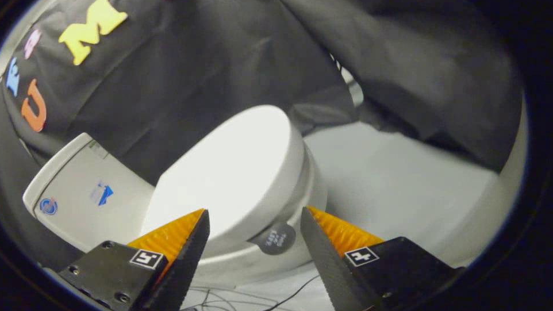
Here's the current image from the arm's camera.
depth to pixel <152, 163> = 0.955 meters
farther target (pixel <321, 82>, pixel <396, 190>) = pixel <321, 82>
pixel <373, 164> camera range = 0.630 meters
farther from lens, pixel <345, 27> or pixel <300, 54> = pixel <300, 54>
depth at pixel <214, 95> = 0.871 meters
